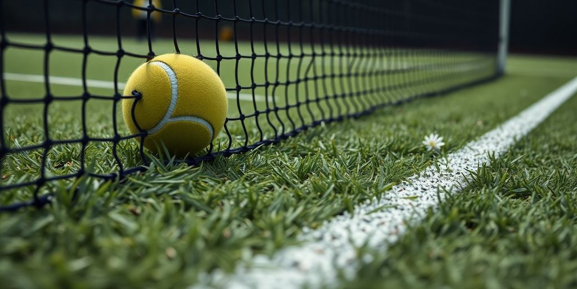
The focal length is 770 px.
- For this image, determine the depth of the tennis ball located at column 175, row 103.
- 48.1 cm
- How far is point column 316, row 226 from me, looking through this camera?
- 40.6 cm
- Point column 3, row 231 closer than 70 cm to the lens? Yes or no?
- yes
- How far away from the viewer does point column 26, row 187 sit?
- 42.8 cm
